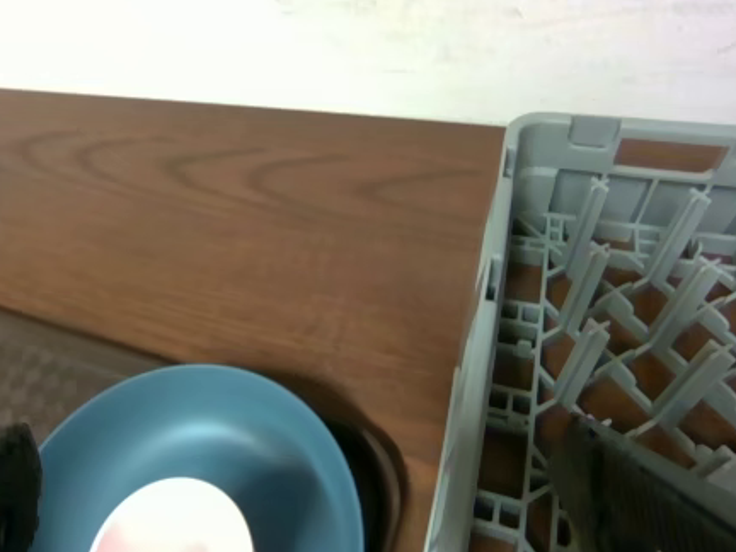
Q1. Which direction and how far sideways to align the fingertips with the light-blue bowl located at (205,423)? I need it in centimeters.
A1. 5.5cm to the left

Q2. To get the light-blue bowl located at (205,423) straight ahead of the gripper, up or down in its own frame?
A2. down

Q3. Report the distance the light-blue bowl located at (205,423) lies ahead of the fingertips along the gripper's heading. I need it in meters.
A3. 0.207m

